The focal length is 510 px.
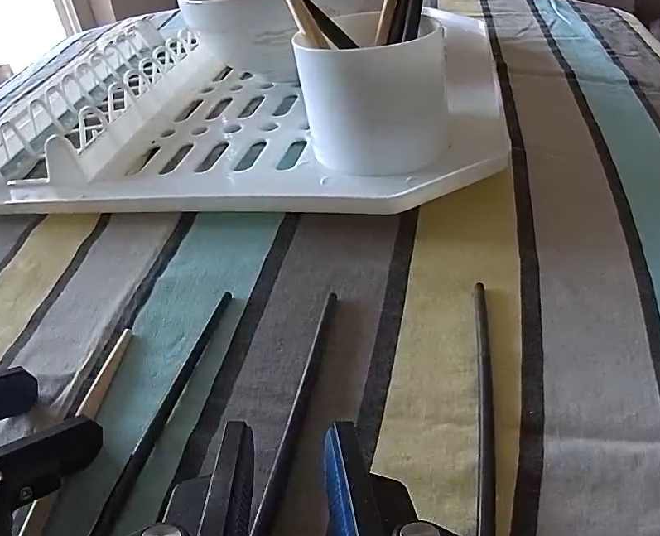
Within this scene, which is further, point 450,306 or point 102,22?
point 102,22

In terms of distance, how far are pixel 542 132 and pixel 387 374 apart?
0.600 ft

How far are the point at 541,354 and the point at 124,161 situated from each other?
243mm

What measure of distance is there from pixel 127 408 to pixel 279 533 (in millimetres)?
72

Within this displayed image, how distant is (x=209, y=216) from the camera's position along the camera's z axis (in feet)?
0.780

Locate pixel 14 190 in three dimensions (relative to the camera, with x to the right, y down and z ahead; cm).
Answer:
(-19.5, -5.2, 27.3)

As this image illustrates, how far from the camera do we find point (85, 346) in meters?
0.187

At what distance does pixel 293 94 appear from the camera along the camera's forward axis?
32.0 cm

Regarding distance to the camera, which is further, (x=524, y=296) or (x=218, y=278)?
(x=218, y=278)

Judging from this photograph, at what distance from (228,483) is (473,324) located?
0.377ft

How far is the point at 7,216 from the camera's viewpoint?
10.70 inches

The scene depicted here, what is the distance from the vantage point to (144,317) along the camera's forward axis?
0.195m

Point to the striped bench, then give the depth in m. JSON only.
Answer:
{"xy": [604, 350], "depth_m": 0.162}

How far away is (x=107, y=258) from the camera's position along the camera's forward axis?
8.96 inches

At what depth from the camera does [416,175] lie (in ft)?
0.725

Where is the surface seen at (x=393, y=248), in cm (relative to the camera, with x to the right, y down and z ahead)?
(2.6, -0.8, 20.9)

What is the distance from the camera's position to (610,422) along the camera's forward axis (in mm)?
142

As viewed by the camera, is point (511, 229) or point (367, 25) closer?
point (511, 229)
